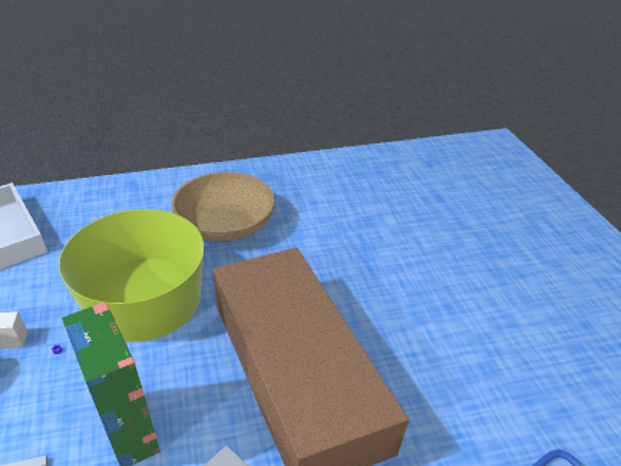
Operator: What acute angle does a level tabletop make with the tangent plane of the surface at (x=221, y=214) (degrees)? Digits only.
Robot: 0
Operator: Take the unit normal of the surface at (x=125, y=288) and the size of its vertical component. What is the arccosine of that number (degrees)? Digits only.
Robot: 0
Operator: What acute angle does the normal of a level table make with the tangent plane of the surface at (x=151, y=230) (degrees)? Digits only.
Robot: 8
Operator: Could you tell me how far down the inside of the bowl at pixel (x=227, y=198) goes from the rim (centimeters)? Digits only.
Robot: 3
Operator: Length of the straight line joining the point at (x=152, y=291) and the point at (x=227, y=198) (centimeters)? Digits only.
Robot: 20
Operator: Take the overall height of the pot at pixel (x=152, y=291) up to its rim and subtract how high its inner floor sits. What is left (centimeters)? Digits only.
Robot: 7
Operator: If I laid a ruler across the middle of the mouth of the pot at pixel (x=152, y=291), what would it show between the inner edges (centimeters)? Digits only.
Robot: 16
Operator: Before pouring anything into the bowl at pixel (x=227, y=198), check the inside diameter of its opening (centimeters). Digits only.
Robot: 13
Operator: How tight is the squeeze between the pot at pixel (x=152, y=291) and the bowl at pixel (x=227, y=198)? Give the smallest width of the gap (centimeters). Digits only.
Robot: 3
